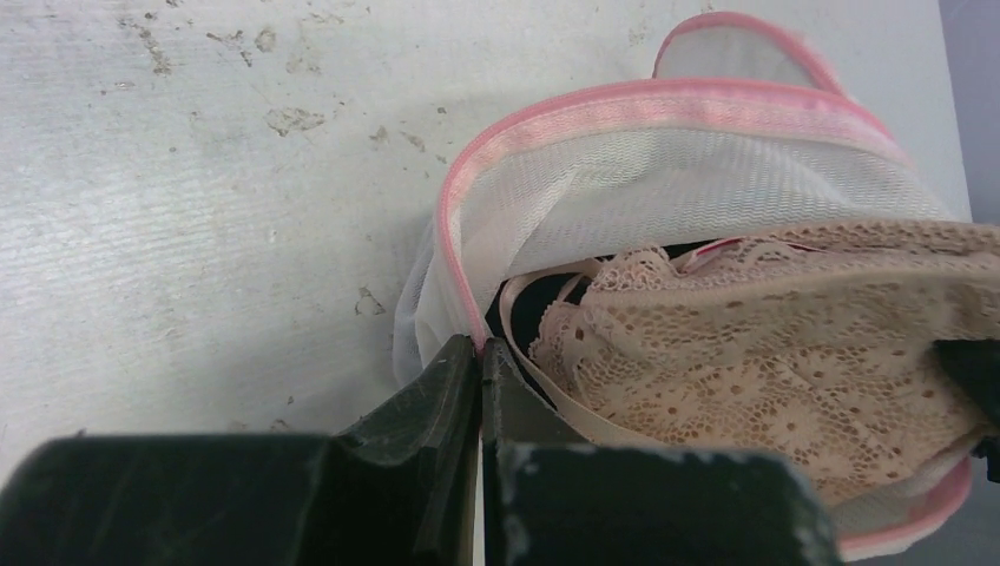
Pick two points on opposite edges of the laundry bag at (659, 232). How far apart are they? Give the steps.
Physical span ≈ 14.2 cm
Endpoints: (462, 154), (933, 341)
Span in pixels = √((933 - 462)² + (341 - 154)²) = 507 px
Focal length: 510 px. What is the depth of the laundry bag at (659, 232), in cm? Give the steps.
Distance from the camera = focal length · physical span / span in pixels = 510 · 14.2 / 507 = 14.3 cm
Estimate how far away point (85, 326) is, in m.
0.17
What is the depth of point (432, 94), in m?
0.23
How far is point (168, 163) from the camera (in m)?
0.18
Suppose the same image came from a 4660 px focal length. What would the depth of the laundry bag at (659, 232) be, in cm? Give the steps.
Distance from the camera = focal length · physical span / span in pixels = 4660 · 14.2 / 507 = 130.5 cm
